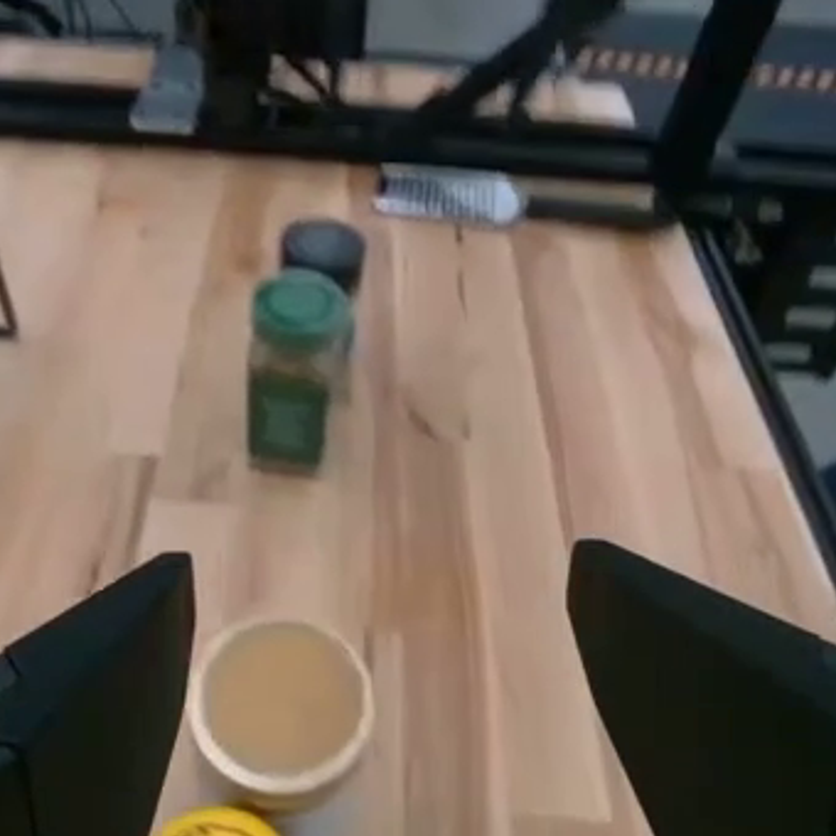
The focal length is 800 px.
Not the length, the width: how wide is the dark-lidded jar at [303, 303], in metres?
0.05 metres.

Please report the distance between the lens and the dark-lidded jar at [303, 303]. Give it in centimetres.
37 centimetres.

